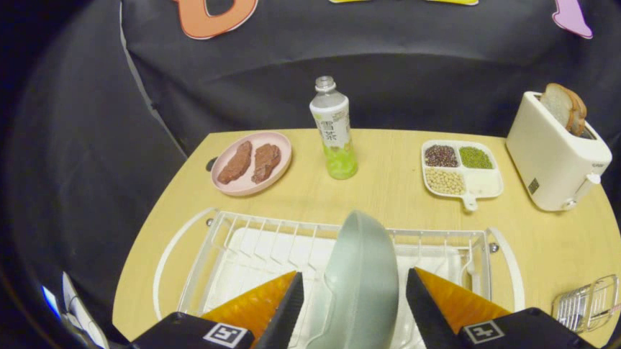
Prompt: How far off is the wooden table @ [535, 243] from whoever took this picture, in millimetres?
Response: roughly 239 millimetres

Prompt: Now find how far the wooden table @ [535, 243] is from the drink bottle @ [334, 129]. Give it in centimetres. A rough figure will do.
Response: roughly 44 centimetres

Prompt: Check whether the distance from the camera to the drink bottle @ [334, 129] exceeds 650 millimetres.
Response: no

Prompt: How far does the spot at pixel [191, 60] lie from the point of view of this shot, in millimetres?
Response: roughly 561 millimetres

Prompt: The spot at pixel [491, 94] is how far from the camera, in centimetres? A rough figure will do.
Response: roughly 43 centimetres

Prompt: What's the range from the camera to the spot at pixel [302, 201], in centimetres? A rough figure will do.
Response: roughly 45 centimetres

